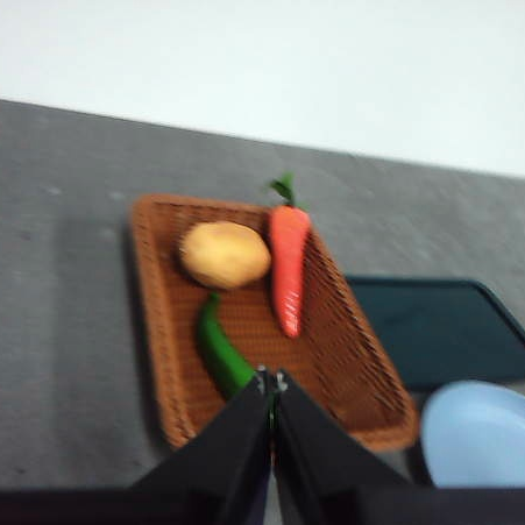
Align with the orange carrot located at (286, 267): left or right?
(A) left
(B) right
(B)
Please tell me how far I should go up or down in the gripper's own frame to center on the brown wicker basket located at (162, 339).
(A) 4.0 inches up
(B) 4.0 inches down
(B)
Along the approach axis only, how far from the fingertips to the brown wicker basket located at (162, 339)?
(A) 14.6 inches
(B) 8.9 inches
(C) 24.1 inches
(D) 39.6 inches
(B)
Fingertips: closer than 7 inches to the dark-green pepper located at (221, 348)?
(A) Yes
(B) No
(B)
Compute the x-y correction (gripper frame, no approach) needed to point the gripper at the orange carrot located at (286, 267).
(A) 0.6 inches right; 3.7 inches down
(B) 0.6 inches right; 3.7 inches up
(A)
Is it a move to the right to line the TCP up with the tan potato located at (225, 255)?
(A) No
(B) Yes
(A)
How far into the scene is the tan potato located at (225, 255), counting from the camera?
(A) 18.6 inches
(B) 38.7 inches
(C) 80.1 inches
(A)
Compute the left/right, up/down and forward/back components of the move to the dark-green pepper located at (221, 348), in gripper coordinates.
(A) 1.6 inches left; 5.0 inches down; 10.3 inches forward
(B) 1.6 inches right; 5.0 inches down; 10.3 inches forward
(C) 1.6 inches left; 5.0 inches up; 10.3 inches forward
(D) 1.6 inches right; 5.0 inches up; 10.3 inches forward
(A)
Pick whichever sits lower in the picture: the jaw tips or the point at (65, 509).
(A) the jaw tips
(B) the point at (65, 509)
(B)
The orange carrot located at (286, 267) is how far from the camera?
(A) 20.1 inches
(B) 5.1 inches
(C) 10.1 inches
(A)
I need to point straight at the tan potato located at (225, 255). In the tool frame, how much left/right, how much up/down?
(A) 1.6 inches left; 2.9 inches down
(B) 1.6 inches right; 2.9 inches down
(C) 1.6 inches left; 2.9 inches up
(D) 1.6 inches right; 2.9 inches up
(A)
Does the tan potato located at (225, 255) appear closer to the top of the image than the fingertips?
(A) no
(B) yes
(B)
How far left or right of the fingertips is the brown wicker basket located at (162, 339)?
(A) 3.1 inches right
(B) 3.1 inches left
(B)
